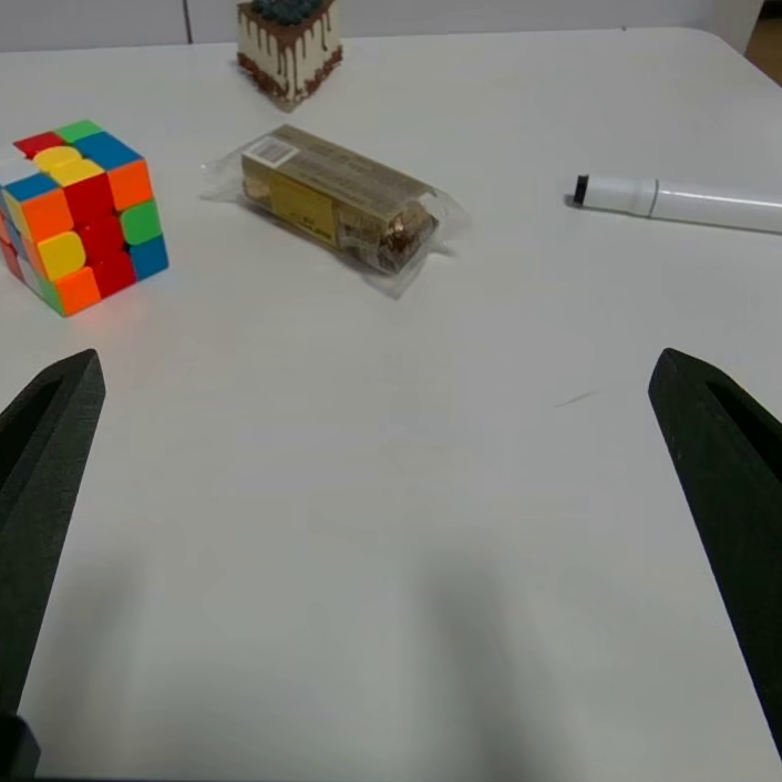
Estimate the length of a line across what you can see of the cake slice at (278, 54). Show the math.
Actual size ≈ 7.1 cm
Endpoints: (238, 54), (341, 54)
Apparent size = 341 - 238 = 103 px
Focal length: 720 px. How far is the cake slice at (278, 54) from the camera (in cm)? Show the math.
Distance from the camera = focal length * actual size / apparent size = 720 * 7.1 / 103 = 49.6 cm
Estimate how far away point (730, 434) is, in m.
0.095
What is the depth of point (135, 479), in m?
0.245
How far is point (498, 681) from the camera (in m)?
0.190
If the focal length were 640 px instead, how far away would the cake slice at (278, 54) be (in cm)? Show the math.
Distance from the camera = focal length * actual size / apparent size = 640 * 7.1 / 103 = 44.1 cm
